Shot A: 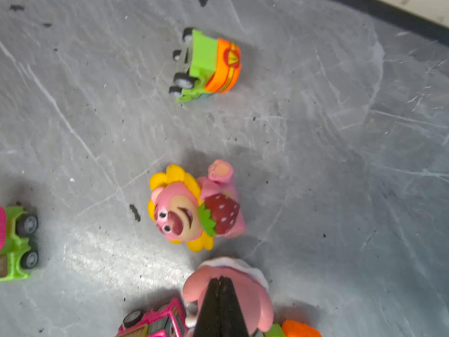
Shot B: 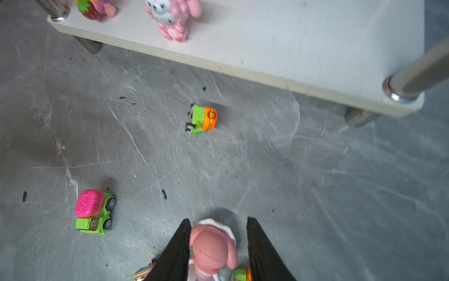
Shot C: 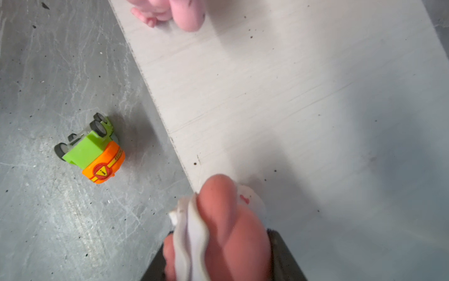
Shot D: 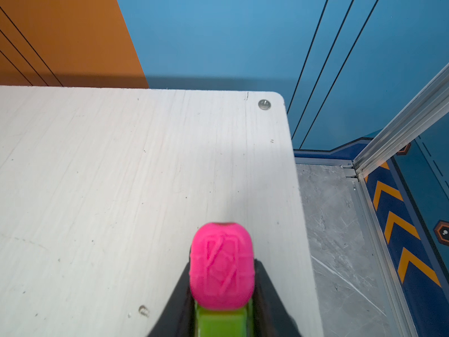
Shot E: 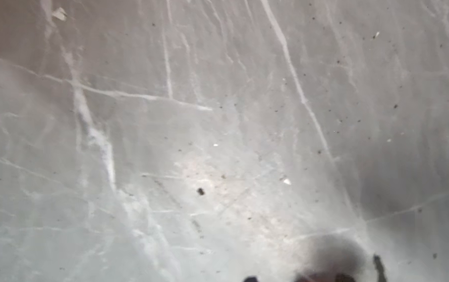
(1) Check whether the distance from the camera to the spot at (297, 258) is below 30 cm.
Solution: Yes
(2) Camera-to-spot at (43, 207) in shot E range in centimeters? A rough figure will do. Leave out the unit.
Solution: 20
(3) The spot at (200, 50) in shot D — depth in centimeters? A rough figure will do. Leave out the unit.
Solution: 34
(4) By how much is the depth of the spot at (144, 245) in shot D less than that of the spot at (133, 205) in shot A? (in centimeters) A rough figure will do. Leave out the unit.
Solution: 3
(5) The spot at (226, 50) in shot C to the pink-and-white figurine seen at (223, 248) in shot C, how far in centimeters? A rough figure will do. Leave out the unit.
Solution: 10
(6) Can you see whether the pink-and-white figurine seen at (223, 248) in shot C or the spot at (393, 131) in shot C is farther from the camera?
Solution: spot at (393, 131) in shot C
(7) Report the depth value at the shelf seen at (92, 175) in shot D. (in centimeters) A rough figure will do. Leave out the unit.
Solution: 15
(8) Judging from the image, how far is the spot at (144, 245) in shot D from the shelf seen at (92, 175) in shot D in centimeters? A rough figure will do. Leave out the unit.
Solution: 7
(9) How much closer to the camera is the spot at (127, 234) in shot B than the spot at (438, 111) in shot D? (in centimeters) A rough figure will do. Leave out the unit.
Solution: 16
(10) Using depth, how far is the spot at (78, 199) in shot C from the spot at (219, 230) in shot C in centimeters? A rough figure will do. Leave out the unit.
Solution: 16
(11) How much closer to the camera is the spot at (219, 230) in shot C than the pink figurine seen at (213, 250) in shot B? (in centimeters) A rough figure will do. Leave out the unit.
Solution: 9
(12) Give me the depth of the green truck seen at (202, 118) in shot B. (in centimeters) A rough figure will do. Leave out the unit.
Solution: 20
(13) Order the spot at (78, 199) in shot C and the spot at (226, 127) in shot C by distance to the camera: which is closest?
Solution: spot at (226, 127) in shot C
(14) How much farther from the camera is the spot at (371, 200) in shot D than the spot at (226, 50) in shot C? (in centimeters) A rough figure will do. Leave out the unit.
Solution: 43
